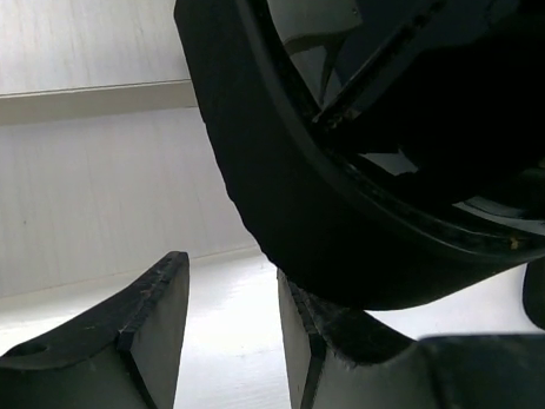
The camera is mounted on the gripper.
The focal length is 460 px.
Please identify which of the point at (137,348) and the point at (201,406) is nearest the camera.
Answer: the point at (137,348)
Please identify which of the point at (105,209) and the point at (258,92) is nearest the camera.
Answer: the point at (258,92)
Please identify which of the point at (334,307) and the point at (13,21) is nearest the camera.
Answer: the point at (334,307)
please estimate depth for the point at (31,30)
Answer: about 11.8 centimeters
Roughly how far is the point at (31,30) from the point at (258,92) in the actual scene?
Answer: about 7.4 centimeters
